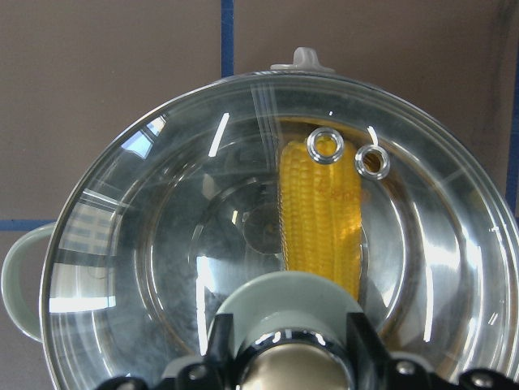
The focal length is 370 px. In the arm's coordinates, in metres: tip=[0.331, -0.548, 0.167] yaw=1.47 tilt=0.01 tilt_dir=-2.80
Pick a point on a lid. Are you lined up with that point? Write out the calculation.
Lid: at (168, 223)
Spot straight below the gripper: (289, 333)
Error right in the image ≈ -0.075 m
Error up in the image ≈ 0.034 m
Image right, in the arm's axes = (cos(yaw), sin(yaw)) = (cos(1.47), sin(1.47)) = (0.101, 0.995)
Image up, in the arm's axes = (-sin(yaw), cos(yaw)) = (-0.995, 0.101)
Move = error right * image right + error up * image up = -0.075 * (0.101, 0.995) + 0.034 * (-0.995, 0.101) = (-0.041, -0.071) m
Target = tip + move = (0.331, -0.548) + (-0.041, -0.071) = (0.290, -0.619) m
Distance to move = sqrt((-0.041)^2 + (-0.071)^2) = 0.082 m
Lined up (within 0.02 m)? 0.082 >= 0.02, so no
